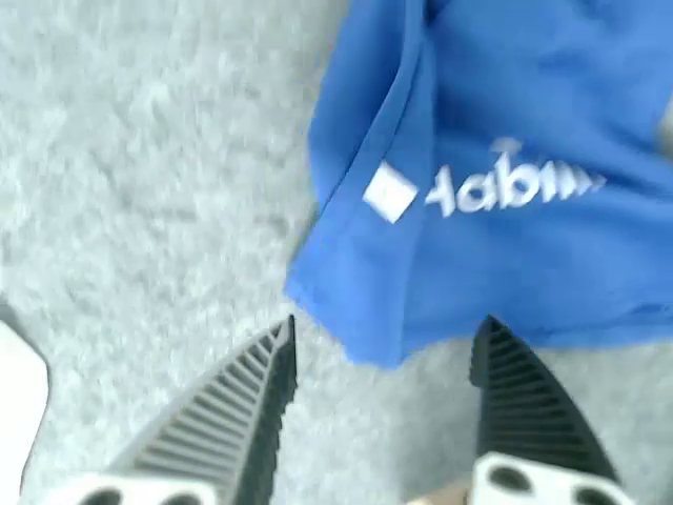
(1) What is the depth value of the blue shirt near [505, 242]? Reply in plain English.
Solution: The depth is 23.3 centimetres.
(2) Now determine: the point at [433, 124] or the point at [43, 439], which is farther from the camera? Reply in plain English.
Solution: I think the point at [43, 439].
(3) How far does the camera sit from the point at [48, 247]? Reply in plain English.
Solution: 24.4 centimetres from the camera.
(4) What distance is there between the point at [43, 439] and the blue shirt near [505, 242]? Reply in plain English.
Solution: Roughly 27.3 centimetres.
(5) From this vantage point, how far off is the point at [388, 467]? Reply in plain English.
Solution: I'd estimate 25.9 centimetres.
